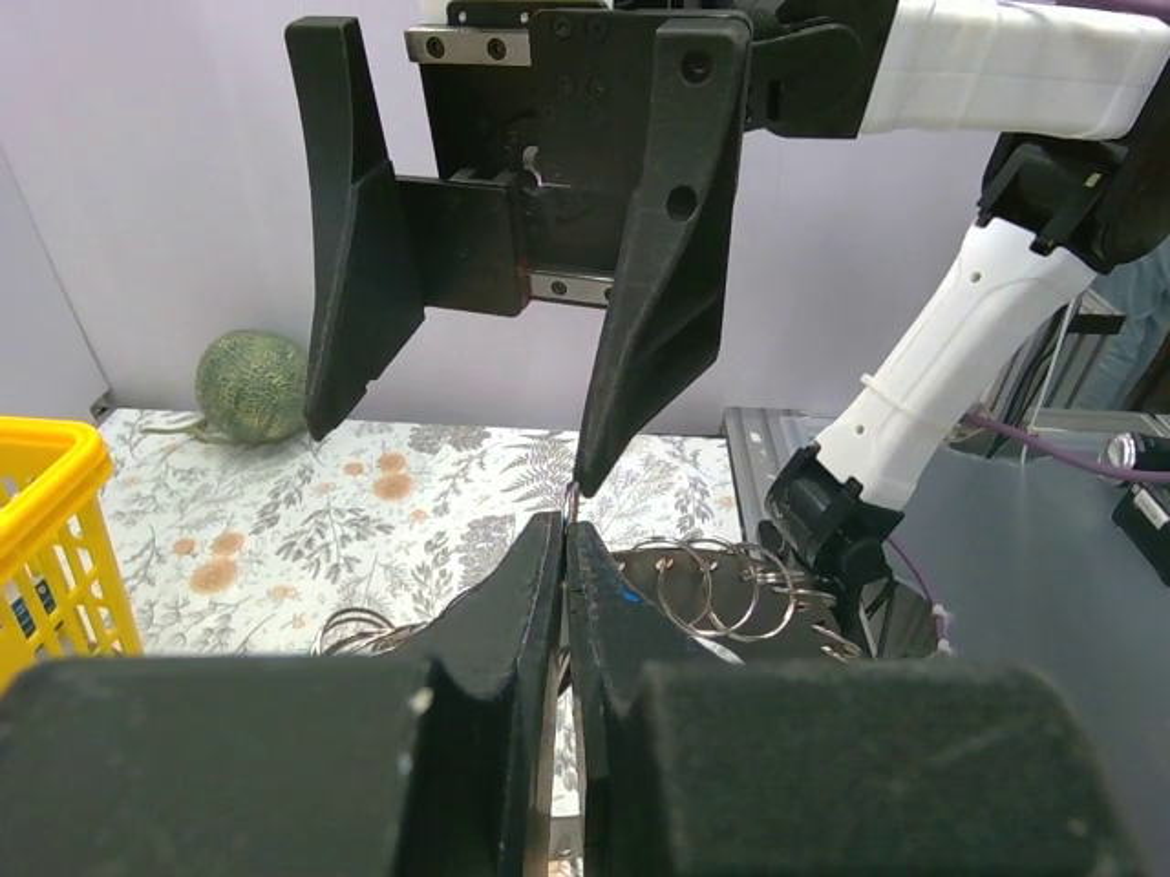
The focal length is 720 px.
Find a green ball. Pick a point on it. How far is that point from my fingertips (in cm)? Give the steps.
Where the fingertips would meet: at (564, 531), depth ≈ 14.9 cm
Green ball: at (251, 386), depth ≈ 70.7 cm
Ahead = object depth - fingertip depth = 70.7 - 14.9 = 55.8 cm
Right of the fingertips ≈ -31.5 cm
Down from the fingertips ≈ -7.6 cm
Total distance = √(ahead² + right² + down²) = √(55.8² + (-31.5)² + (-7.6)²) = 64.5 cm
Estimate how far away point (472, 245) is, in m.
0.245
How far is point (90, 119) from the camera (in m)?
0.678
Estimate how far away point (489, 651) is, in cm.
7.9
